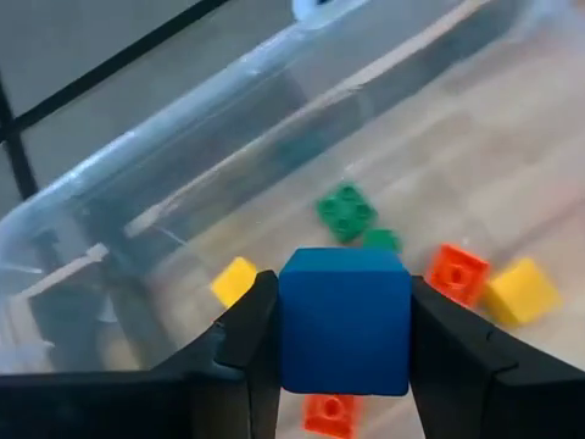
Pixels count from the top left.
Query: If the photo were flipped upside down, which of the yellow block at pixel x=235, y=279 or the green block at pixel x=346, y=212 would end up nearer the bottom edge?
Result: the green block
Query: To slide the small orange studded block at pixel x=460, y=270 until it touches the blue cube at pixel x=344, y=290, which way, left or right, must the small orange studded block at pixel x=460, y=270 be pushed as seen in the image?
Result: left
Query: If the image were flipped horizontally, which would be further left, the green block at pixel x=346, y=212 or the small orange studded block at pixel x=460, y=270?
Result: the small orange studded block
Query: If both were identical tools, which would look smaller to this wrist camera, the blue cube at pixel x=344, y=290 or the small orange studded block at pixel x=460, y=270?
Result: the small orange studded block
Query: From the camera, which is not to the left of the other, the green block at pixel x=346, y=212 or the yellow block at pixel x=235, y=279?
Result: the green block
